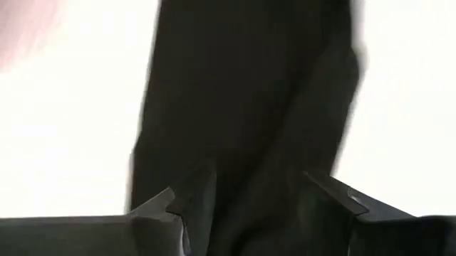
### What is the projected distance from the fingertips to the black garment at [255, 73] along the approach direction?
Roughly 12.2 centimetres.

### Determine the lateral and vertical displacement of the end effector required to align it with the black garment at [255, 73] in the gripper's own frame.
1.3 centimetres to the right / 3.2 centimetres up.

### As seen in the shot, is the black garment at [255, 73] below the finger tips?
No.

